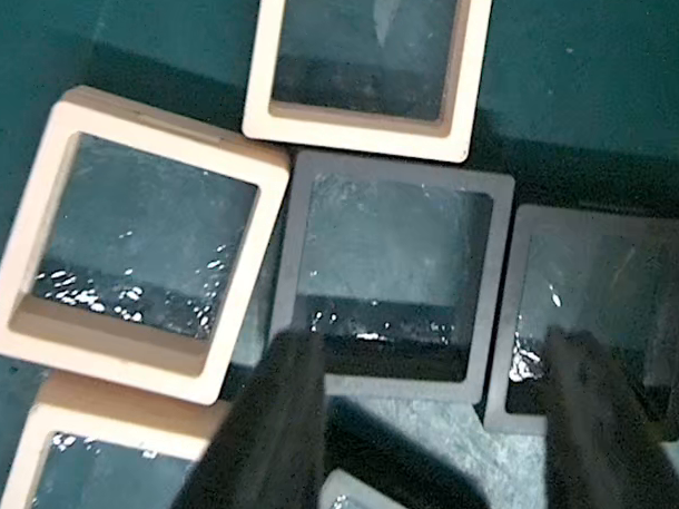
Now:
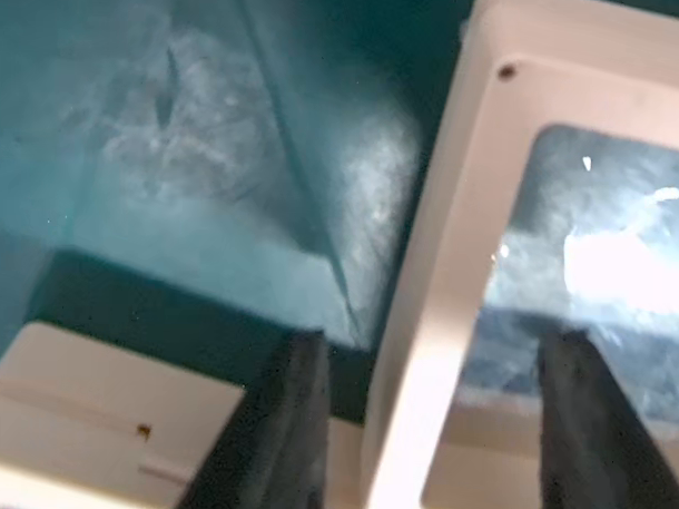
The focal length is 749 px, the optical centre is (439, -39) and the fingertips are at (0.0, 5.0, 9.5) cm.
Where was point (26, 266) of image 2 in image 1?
[81, 53]
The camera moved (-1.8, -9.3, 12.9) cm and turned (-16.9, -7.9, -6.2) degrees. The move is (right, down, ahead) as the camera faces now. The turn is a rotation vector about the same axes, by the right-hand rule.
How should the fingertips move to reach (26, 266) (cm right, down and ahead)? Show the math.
In image 1: (81, 53)
Lens distortion: small
Corrected for the turn = (81, 53) rotated by (16.9, 7.9, 6.2) degrees = (201, -201)
Disparity in y = -201 − 266 = -467 px
Pixels from centre = -201 − (-39) = -162 px
Depth = (focal length × move down − pixels from centre × move ahead) / disparity = (749 × (-9.3) − (-162) × 12.9) / (-467) = (-6965.7 − (-2089.8)) / (-467) = -4875.9 / (-467) = 10.4 cm
Right of the camera ≈ -5.8 cm
Down from the camera ≈ 4.0 cm
From the fingertips = (right, down, depth) − fingertips = (-5.8, 4.0, 10.4) − (0.0, 5.0, 9.5) = (-5.8, -1.0, 0.9) cm
Between the fingers? no
